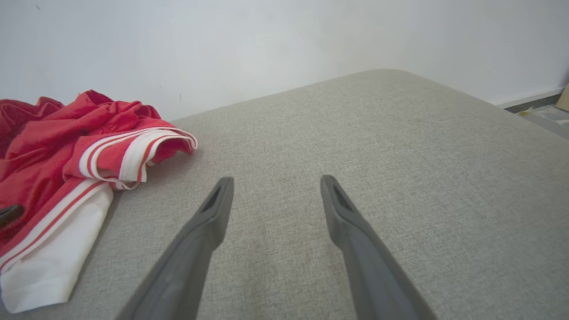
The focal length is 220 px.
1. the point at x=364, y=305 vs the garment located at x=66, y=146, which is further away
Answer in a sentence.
It's the garment located at x=66, y=146.
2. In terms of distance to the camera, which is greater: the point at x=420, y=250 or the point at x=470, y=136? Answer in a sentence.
It's the point at x=470, y=136.
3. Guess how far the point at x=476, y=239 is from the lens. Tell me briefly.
Close to 143 mm.
